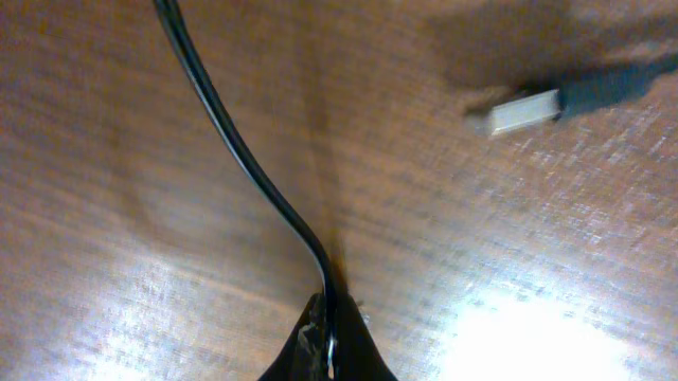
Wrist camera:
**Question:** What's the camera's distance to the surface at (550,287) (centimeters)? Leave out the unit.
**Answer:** 9.2

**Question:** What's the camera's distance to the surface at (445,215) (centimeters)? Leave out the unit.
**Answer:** 8.9

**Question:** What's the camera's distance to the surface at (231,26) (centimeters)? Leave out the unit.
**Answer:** 8.0

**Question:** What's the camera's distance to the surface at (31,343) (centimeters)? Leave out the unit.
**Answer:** 11.8

